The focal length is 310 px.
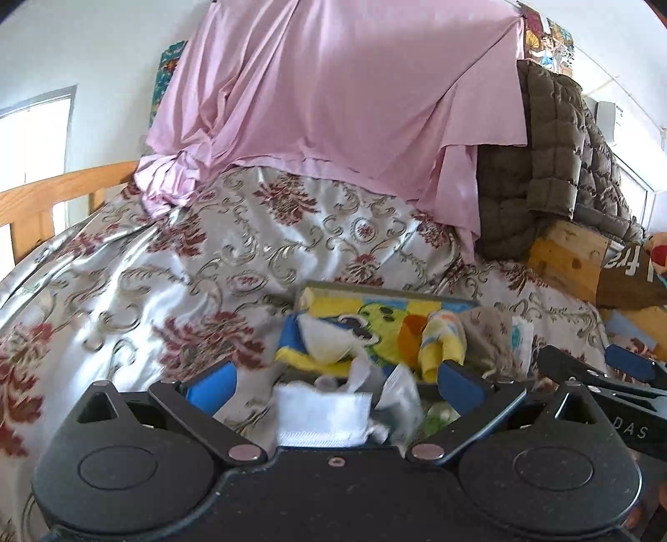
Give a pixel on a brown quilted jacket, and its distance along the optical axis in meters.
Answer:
[542,167], 0.637 meters

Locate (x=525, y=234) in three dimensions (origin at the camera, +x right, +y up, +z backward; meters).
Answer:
(0.514, 0.145, -0.734)

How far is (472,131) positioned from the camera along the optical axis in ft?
2.478

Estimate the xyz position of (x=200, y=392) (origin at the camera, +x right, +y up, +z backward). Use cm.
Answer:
(-5.1, -3.9, -10.3)

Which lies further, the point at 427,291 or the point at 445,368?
the point at 427,291

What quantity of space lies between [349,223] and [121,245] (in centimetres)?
48.4

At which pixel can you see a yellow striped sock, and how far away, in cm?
(442, 344), 36.8 cm

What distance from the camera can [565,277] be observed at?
60.8 centimetres

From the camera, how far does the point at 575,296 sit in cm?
56.5

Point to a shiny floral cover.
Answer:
(209, 259)

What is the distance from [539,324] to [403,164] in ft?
2.450

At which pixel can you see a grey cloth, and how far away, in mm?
(492, 334), 420 mm

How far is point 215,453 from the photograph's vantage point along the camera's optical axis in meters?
0.058

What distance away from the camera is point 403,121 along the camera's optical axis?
0.980 metres

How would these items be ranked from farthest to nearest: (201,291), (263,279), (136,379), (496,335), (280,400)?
(263,279), (201,291), (496,335), (136,379), (280,400)

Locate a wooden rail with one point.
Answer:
(50, 196)

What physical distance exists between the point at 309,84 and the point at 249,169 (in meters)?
0.411

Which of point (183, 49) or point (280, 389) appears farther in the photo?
point (183, 49)

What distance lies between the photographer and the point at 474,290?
716 millimetres

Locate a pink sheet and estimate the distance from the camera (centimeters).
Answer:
[334,92], 92.0 centimeters

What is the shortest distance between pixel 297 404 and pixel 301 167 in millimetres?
692

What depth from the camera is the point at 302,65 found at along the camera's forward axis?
2.853 ft

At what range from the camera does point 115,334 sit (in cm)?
26.6
